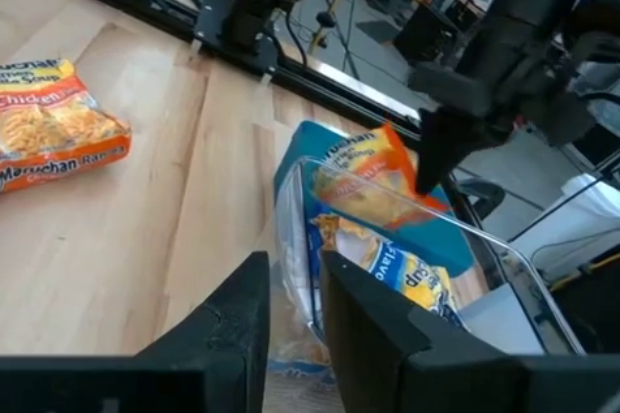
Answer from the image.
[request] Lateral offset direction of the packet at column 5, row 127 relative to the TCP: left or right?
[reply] left
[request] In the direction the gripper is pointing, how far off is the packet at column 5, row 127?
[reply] 177 millimetres
